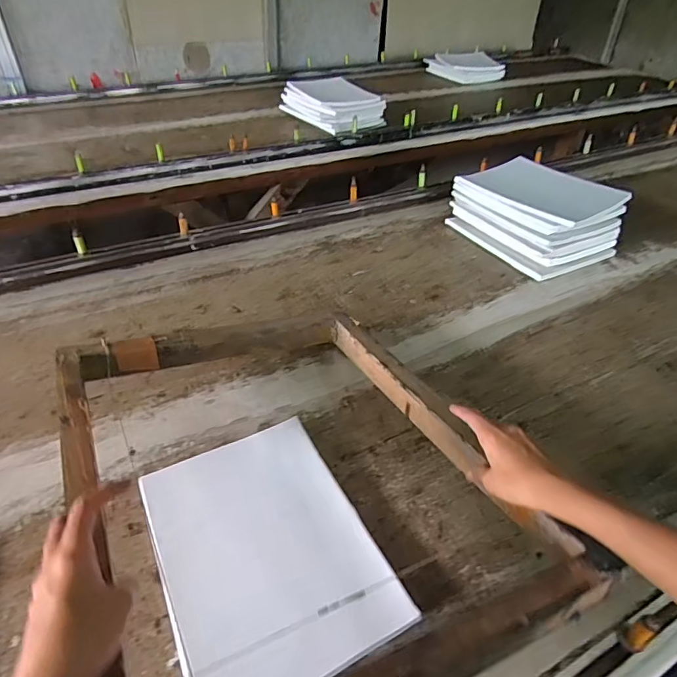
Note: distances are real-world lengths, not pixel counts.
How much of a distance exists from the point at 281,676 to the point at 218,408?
1.106 ft

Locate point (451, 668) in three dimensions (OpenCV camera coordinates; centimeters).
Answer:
(7.3, 21.3, 31.6)

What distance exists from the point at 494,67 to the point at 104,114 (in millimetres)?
1560

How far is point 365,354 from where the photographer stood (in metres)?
0.679

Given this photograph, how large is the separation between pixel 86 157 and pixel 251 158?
48.4 centimetres

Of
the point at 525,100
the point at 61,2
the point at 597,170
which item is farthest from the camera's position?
the point at 61,2

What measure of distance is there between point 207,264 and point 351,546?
0.625 metres

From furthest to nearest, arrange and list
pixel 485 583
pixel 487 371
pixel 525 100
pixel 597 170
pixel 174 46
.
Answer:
pixel 174 46
pixel 525 100
pixel 597 170
pixel 487 371
pixel 485 583

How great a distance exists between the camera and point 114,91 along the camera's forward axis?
180.0cm

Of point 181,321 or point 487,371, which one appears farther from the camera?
point 181,321

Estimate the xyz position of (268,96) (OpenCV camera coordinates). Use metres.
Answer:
(-0.258, -0.892, 1.805)

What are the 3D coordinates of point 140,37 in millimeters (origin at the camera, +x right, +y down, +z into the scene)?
(-834, -1271, 2062)

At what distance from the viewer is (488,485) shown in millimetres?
451

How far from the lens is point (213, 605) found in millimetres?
449

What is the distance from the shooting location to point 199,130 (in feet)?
5.041

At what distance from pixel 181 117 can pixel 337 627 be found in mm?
1645

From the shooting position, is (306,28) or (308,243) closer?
(308,243)

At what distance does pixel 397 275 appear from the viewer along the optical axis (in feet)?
3.032

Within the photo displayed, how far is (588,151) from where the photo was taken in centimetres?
138.3

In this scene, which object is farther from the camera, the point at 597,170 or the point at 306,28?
the point at 306,28

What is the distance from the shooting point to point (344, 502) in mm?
538

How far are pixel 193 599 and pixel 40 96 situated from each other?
2007 millimetres

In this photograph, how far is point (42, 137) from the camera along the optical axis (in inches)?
59.47
